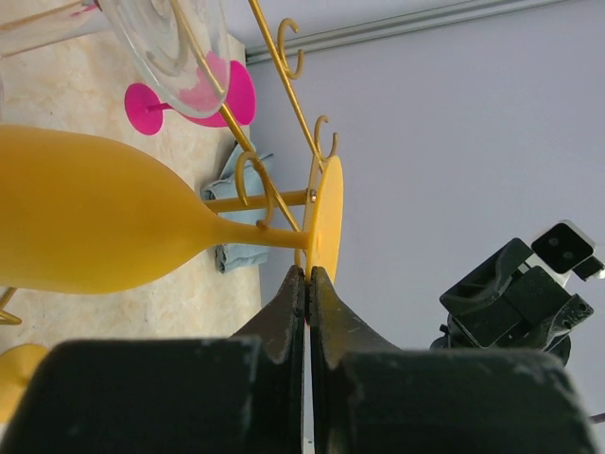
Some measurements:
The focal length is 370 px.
Can you see whether point (258,93) or point (495,250) is farther from the camera?
(A) point (495,250)
(B) point (258,93)
Answer: B
I need to know: is point (239,346) over 7.5 centimetres from the camera?
(A) No
(B) Yes
Answer: A
Does the gap between the lens and point (367,170) exceed 50 centimetres?
(A) No
(B) Yes
Answer: B
depth check: point (396,126) beyond point (35,149)?
(A) No
(B) Yes
Answer: B
distance camera point (406,420)
(A) 0.9 centimetres
(B) 1.7 centimetres
(C) 5.3 centimetres
(D) 3.0 centimetres
Answer: D
distance from point (239,346) to point (258,93)?
(A) 58.1 centimetres
(B) 92.1 centimetres
(C) 36.7 centimetres
(D) 145.9 centimetres
Answer: B
